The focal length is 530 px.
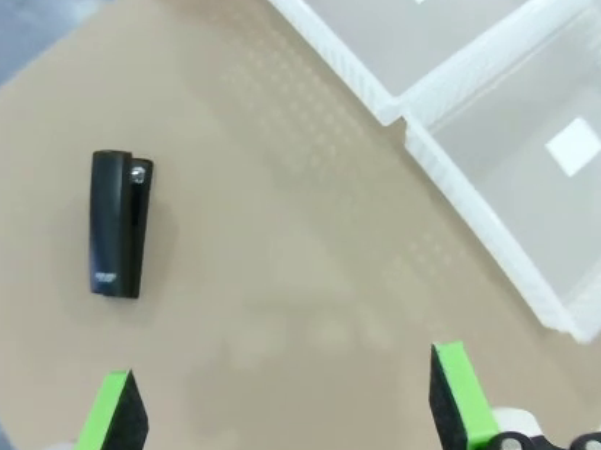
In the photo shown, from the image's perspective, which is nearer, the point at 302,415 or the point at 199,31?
the point at 302,415

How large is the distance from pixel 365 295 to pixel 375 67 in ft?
0.64

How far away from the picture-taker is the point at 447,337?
404mm

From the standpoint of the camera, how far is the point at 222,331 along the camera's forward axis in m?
0.41

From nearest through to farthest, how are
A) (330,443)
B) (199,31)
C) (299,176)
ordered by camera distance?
(330,443), (299,176), (199,31)

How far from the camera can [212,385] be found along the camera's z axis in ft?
1.32

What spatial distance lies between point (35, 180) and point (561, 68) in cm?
49.9

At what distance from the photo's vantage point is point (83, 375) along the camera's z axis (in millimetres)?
408

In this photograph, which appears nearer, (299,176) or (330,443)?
(330,443)

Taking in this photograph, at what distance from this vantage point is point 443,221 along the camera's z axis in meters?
0.42

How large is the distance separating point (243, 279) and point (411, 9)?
11.31 inches

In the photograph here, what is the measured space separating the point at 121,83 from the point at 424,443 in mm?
409

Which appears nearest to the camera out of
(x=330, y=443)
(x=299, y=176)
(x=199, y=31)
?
(x=330, y=443)

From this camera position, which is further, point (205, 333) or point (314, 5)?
point (314, 5)

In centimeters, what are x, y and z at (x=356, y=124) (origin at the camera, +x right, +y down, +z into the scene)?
(4.8, -8.5, 43.8)

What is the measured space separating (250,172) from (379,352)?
18.0 cm

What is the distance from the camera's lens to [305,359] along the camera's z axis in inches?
15.95

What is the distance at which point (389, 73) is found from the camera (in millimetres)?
443

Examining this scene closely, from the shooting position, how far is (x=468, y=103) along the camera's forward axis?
434mm

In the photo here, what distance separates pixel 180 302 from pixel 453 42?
0.33 metres

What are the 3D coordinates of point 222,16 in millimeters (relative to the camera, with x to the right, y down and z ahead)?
(-70, -195, 462)

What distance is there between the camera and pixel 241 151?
1.436 feet

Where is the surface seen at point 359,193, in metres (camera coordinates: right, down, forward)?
(0.048, -0.025, 0.427)
